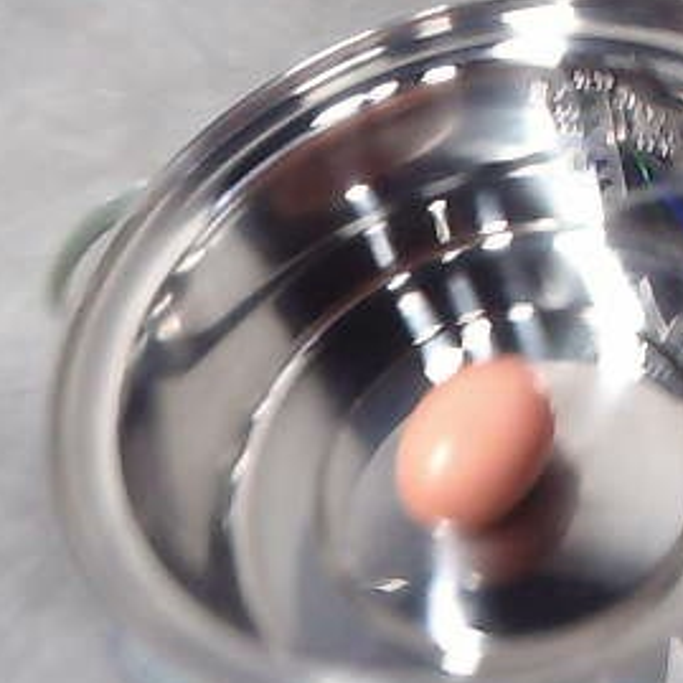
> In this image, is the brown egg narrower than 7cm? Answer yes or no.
Yes
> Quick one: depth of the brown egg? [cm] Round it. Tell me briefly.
Around 34cm.
